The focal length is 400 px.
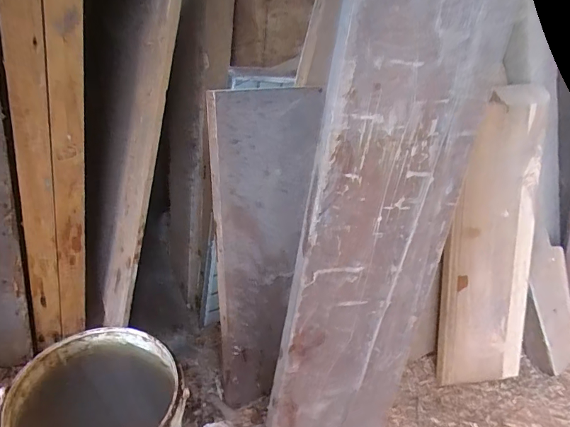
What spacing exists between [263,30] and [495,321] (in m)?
0.603

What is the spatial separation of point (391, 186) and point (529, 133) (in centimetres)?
30.8

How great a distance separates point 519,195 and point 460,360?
0.934ft

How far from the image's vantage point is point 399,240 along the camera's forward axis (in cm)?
47.5

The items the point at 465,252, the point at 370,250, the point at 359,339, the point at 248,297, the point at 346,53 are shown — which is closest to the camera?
the point at 346,53

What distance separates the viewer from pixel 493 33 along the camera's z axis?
419 millimetres

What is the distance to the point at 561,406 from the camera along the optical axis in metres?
0.690

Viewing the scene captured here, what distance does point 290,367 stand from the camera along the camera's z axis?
1.578ft

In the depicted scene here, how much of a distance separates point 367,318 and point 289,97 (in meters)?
0.292

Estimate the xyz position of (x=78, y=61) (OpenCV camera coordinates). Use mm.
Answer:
(-190, -140, 360)

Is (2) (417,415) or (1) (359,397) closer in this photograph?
(1) (359,397)

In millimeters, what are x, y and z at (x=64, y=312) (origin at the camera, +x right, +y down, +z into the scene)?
(-332, 149, 588)

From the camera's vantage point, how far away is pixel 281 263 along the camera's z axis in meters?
0.580

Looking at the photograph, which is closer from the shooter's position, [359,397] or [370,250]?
[370,250]

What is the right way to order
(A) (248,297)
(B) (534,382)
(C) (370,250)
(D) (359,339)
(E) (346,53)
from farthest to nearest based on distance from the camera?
(B) (534,382), (A) (248,297), (D) (359,339), (C) (370,250), (E) (346,53)

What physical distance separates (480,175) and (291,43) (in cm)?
36.7

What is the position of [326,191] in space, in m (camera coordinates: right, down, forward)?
(0.041, -0.022, 0.411)

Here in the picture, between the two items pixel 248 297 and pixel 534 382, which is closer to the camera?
pixel 248 297

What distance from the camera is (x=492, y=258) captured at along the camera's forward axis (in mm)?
654

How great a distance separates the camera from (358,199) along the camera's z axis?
42.9 centimetres

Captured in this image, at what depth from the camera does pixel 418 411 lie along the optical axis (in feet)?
2.182

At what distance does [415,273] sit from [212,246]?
0.315 m

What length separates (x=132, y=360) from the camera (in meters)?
0.731
